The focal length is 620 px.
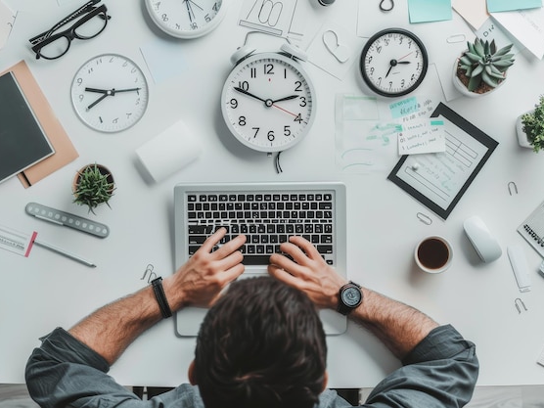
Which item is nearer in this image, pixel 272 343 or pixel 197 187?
pixel 272 343

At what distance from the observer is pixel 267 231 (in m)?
1.43

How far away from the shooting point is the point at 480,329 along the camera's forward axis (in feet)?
4.79

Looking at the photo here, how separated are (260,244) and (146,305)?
30 cm

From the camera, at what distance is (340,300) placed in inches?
55.3

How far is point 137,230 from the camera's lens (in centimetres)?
146

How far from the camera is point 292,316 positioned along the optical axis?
1.04 metres

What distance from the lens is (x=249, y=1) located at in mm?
1451

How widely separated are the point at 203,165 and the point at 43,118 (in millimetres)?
393

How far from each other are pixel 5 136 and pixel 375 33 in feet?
2.96

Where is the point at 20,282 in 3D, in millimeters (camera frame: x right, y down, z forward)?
(-599, 186, 1463)

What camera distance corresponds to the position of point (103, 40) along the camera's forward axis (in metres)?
1.45

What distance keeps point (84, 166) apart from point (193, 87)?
1.05 feet

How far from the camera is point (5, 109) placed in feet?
4.74

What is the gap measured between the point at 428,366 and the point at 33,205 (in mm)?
977

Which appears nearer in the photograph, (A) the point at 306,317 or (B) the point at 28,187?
(A) the point at 306,317

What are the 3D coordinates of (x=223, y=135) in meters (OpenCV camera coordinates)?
(-0.11, -0.16, 1.46)

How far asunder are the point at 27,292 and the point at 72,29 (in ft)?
2.06

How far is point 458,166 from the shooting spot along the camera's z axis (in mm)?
1468

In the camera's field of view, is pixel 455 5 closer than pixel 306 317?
No

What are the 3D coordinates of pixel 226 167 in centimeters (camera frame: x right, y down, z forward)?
(-11, -9, 147)
